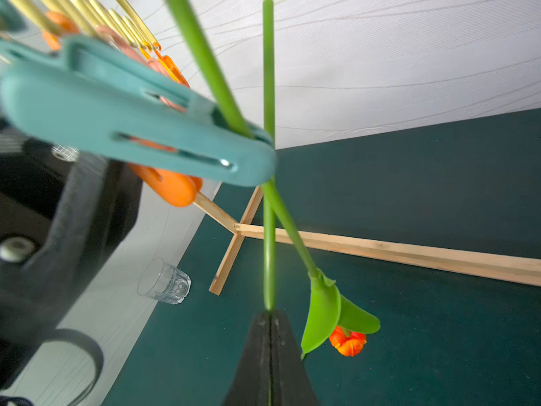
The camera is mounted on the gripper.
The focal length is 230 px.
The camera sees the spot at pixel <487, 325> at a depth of 10.0 inches.
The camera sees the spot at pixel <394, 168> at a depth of 16.8 inches.
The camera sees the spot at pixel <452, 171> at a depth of 14.4 inches.
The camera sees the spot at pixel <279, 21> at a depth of 16.7 inches.
